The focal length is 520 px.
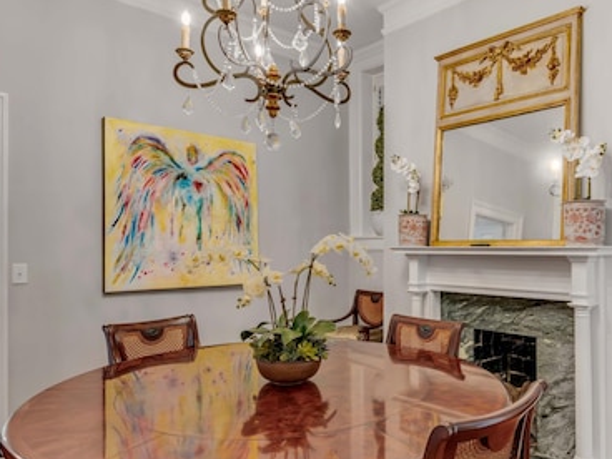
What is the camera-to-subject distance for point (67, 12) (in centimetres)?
343

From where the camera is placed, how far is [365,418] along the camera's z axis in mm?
1462

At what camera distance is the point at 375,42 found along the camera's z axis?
444 centimetres

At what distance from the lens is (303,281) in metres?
4.47

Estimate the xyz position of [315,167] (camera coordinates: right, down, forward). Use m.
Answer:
(0.10, -0.53, 4.50)

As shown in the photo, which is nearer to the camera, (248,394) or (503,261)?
(248,394)

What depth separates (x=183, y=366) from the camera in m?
2.20

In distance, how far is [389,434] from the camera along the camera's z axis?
133 cm

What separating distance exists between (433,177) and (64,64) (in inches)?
93.5

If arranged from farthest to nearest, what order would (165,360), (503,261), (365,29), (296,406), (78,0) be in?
(365,29), (78,0), (503,261), (165,360), (296,406)

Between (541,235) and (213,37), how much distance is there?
2.58 m

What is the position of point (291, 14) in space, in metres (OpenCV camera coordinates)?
(-0.08, -1.60, 3.98)

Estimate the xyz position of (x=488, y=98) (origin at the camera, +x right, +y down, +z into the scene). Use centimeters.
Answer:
(113, -81, 311)

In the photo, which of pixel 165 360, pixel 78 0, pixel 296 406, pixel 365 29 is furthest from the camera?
pixel 365 29

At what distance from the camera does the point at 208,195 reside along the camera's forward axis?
12.6 ft

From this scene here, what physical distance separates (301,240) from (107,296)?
1.55 meters

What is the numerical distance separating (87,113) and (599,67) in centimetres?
300

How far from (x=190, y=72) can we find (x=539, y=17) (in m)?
2.35

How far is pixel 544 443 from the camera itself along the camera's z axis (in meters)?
2.74

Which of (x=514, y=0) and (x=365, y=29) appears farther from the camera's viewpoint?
(x=365, y=29)

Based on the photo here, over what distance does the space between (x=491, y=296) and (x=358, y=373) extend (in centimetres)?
145

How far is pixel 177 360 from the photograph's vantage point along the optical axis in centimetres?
234

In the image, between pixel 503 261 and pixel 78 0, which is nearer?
pixel 503 261
